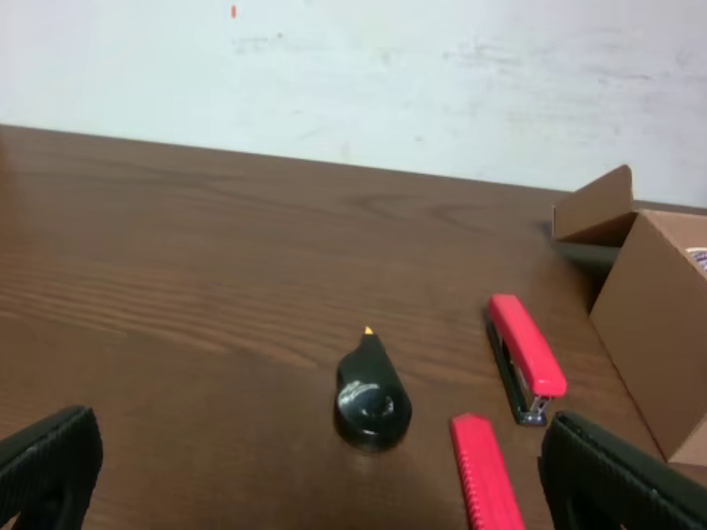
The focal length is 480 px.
Can you measure pixel (181,368) to pixel (475,152)? (Unit: cm) Return JSON.
Answer:
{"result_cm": 43.9}
Need depth of pixel (6,161) from the camera. (Unit: cm) Return JSON.
Answer:
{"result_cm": 53.8}
Please tell me the depth of pixel (405,97) as seen from the camera. (Unit: cm) Return JSON.
Answer:
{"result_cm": 56.7}
Tell me how far it is between pixel (516,242) and pixel (405,97). (Unit: cm) Return JSON.
Answer:
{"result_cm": 21.4}
how far past pixel (181,368) is pixel (165,220), depth-wise
(Unit: cm) Return JSON.
Answer:
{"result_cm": 15.2}
Tell me the distance between the camera and pixel (292,317). (Unit: cm) Return JSON.
Answer:
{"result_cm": 36.6}
Where along the depth axis is pixel (516,242), counting from the camera? (Unit: cm) Return JSON.
Answer:
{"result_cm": 49.5}
What's the distance to pixel (475,152) from the camera position? (Unit: cm) Return JSON.
Answer:
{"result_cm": 59.6}
